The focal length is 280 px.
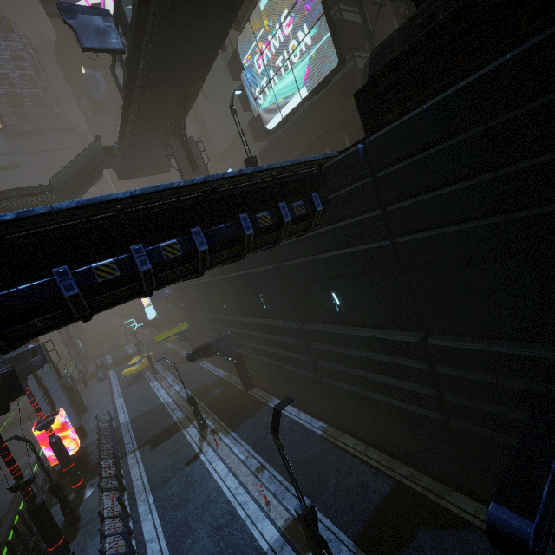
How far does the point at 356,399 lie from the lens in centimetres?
1199

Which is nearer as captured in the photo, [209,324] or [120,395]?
[209,324]

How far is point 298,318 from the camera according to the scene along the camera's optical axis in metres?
13.6

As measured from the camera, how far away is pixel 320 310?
39.4 ft

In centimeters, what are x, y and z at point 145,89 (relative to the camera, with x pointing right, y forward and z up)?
(-935, 1962, 1328)

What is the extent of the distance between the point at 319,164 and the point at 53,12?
4976 centimetres

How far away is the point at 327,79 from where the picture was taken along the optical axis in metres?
18.7

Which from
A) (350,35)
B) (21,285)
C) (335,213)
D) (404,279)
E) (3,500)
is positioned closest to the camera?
(21,285)

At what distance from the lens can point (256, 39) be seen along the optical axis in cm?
2225

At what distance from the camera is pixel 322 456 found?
1305cm

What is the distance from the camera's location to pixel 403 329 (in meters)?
9.00

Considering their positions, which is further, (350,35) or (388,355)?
(350,35)

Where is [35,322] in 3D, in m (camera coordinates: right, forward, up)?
(-4.43, 5.07, -0.82)

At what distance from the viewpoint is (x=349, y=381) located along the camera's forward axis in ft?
39.2

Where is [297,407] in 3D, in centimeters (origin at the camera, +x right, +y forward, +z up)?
(127, 1731, -809)

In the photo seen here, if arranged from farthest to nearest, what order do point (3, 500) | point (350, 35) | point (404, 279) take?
point (3, 500) → point (350, 35) → point (404, 279)

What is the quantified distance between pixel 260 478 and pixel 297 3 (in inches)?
1117

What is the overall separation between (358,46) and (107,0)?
4168 centimetres

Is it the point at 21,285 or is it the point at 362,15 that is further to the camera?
the point at 362,15

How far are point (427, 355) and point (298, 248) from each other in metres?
5.86

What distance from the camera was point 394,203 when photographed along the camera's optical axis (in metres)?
7.70

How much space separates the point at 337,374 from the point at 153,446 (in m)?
14.7

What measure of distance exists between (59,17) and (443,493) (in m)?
59.5
